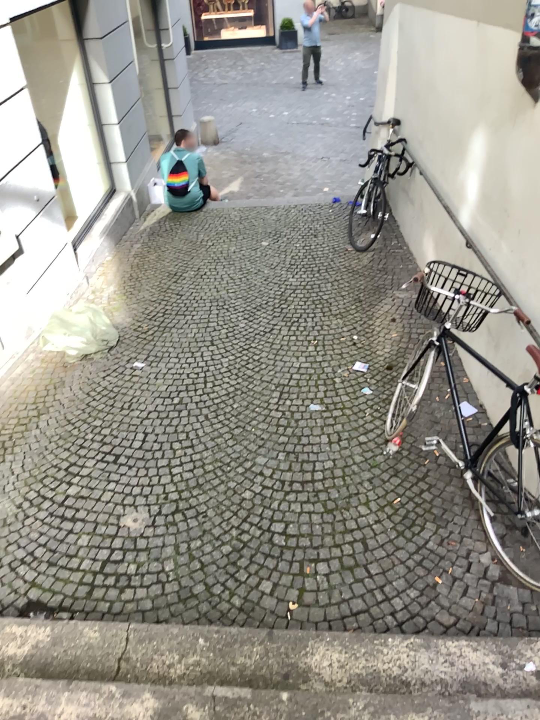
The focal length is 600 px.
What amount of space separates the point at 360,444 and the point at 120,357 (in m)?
1.89

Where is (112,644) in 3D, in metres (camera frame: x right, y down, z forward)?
(-0.61, 1.14, 2.33)

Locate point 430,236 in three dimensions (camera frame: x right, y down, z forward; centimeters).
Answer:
(124, -89, 459)

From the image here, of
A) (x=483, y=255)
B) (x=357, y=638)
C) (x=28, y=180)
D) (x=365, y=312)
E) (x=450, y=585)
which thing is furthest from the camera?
(x=365, y=312)

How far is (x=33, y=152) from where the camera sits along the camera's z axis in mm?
4270

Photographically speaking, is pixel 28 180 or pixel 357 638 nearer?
pixel 357 638

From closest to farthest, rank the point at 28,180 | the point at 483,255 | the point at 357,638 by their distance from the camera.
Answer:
the point at 357,638, the point at 483,255, the point at 28,180

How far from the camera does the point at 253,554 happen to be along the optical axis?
9.38 feet

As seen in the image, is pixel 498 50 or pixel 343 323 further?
pixel 343 323

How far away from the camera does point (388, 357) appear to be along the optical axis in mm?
4203

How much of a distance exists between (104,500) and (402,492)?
5.16 feet

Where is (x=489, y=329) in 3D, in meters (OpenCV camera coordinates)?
(1.28, -0.13, 3.48)

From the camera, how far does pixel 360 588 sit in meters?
2.66

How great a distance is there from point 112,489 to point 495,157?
2.75 m

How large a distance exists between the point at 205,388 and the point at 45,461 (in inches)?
43.3

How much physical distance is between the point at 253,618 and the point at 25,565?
115 cm

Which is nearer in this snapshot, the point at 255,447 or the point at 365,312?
the point at 255,447

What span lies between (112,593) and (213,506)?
26.0 inches

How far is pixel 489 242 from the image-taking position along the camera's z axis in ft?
11.2

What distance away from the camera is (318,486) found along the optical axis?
3.21 meters

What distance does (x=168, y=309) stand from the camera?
16.1 feet

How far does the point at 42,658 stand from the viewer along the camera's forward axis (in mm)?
2254

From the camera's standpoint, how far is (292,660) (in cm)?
220
